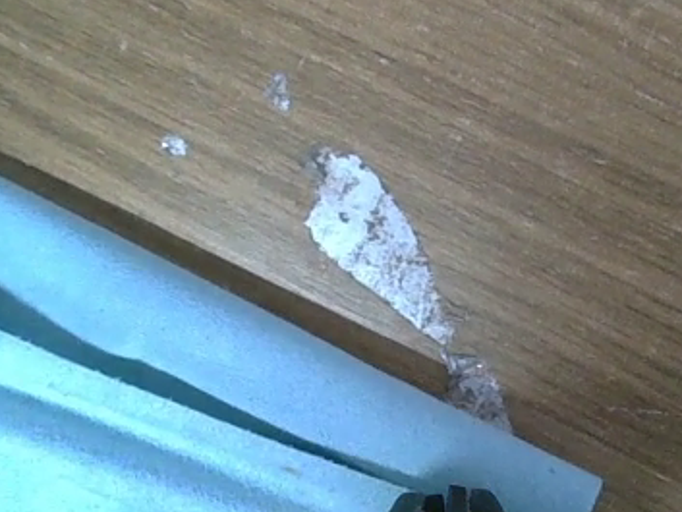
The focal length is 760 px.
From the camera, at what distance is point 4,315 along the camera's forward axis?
124mm

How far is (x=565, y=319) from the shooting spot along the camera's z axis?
0.095 meters

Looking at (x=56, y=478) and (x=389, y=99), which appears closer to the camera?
(x=389, y=99)

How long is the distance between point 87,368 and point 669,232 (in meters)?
0.086

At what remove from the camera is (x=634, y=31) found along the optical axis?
0.086 m

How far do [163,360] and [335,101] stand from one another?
0.148ft

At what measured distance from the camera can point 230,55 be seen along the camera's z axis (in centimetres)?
10.6

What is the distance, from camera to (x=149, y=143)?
4.45 inches

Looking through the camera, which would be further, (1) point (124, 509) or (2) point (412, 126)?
(1) point (124, 509)

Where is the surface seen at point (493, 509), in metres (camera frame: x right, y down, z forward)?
(0.017, 0.028, 0.082)

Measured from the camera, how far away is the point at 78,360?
4.69 inches

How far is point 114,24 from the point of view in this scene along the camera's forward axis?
112mm

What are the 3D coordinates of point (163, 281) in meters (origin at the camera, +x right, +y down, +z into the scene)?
(-0.025, 0.004, 0.113)

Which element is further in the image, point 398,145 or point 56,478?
point 56,478

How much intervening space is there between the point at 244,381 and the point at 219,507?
0.020 meters

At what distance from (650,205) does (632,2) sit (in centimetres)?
2.4

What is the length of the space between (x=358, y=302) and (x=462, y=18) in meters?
0.040

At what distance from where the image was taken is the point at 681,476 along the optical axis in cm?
9.2

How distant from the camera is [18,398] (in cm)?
12.3

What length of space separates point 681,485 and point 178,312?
0.240 ft

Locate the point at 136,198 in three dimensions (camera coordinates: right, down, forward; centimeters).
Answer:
(-2.9, -0.8, 11.5)
